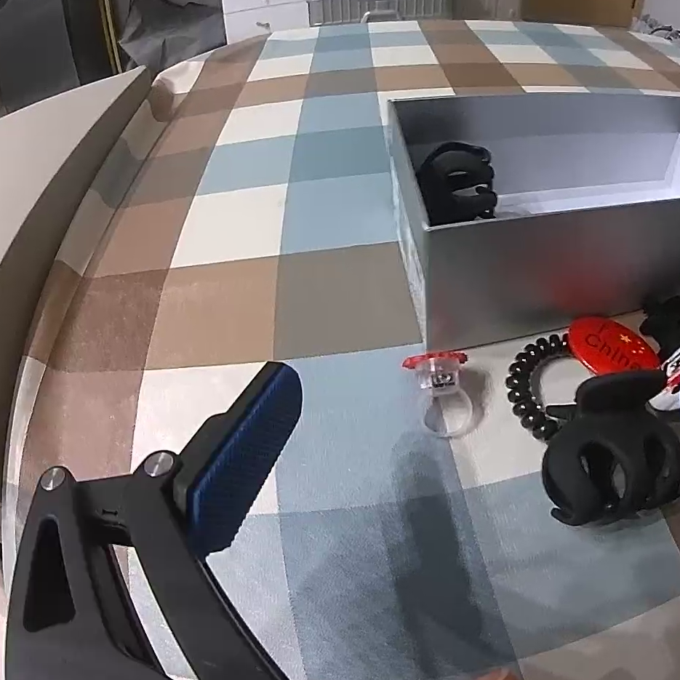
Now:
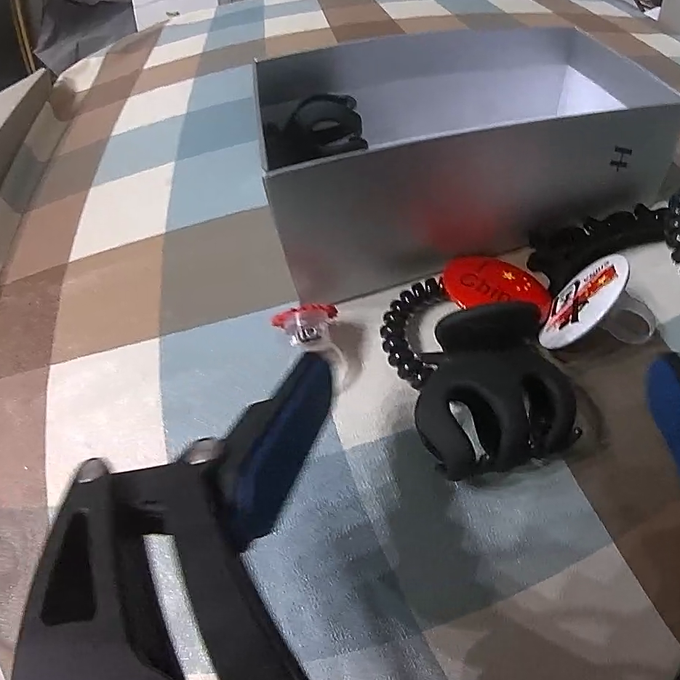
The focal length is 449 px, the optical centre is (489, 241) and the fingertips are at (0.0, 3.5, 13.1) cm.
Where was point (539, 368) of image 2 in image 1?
[659, 430]
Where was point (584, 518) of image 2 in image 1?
[675, 565]
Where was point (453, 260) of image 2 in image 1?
[575, 319]
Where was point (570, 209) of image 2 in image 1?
out of view
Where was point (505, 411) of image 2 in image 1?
[631, 467]
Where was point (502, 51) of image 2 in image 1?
[620, 116]
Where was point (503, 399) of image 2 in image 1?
[630, 457]
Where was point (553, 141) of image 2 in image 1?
[677, 218]
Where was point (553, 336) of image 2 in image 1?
[665, 399]
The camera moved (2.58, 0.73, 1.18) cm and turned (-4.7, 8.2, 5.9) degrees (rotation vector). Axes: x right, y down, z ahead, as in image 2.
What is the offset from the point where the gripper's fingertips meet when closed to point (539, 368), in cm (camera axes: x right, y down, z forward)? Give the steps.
In image 1: (659, 430)
Lens distortion: too large to triangulate
Estimated depth: about 12.6 cm
Right of the camera = (x - centre x) * depth / focal length = (539 - 489) * 12.6 / 449 = 1.4 cm
Down from the camera = (y - centre y) * depth / focal length = (368 - 241) * 12.6 / 449 = 3.6 cm
From the fingertips = (right, down, depth) - fingertips = (1.4, 3.6, 12.6) - (0.0, 3.5, 13.1) = (1.4, 0.1, -0.5) cm
Is that point where the fingertips would close? yes
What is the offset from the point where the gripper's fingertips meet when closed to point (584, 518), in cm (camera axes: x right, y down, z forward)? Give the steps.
In image 1: (675, 565)
Lens distortion: too large to triangulate
Estimated depth: about 11.8 cm
Right of the camera: about 2.9 cm
Down from the camera: about 8.6 cm
From the fingertips = (right, down, depth) - fingertips = (2.9, 8.6, 11.8) - (0.0, 3.5, 13.1) = (2.9, 5.1, -1.3) cm
Is that point where the fingertips would close? no
